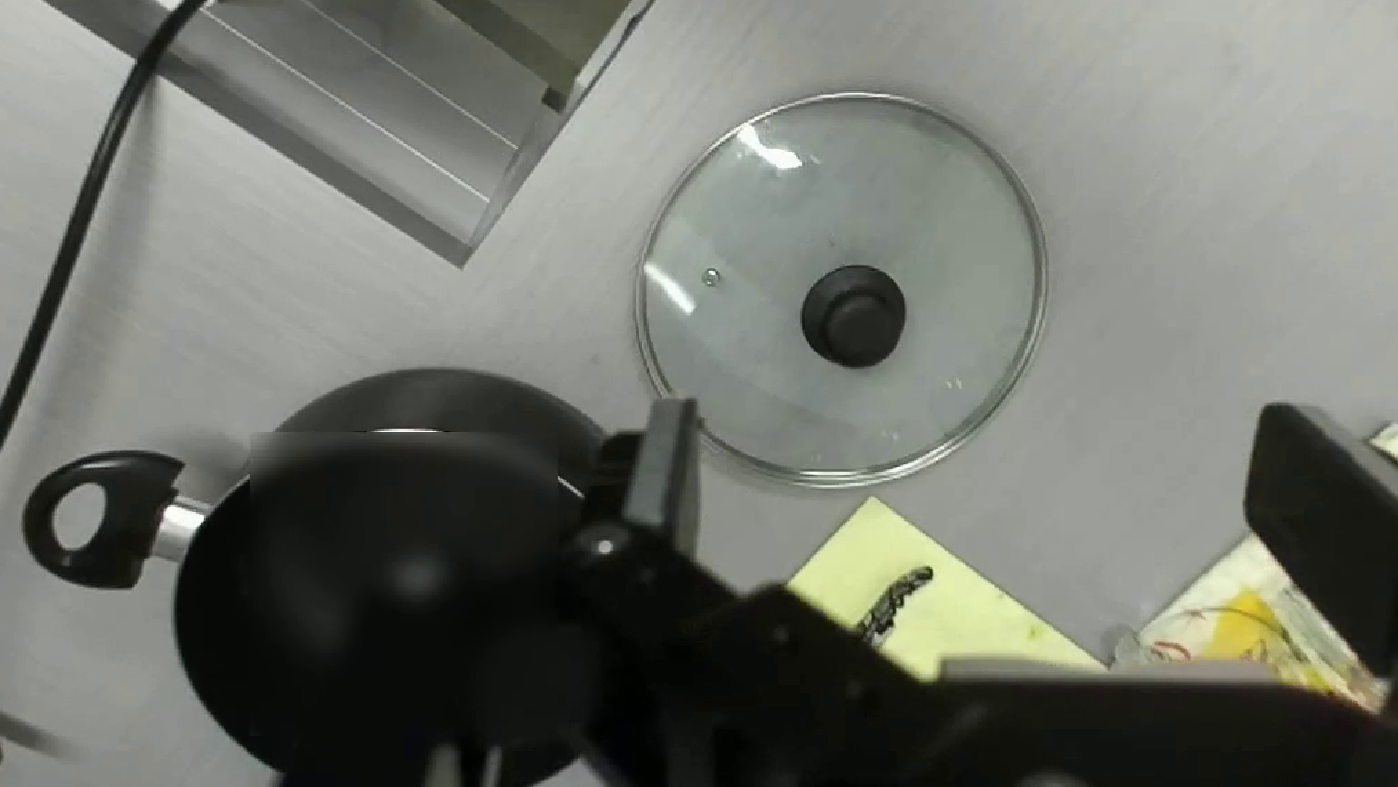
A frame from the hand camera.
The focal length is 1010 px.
Shifting my gaze from the dark knob to the pot handle in this shot, do my eyes move right or left?
Left.

Starting your eye at the pot handle in the image and moving it to the dark knob, does your gaze move left or right?
Right.

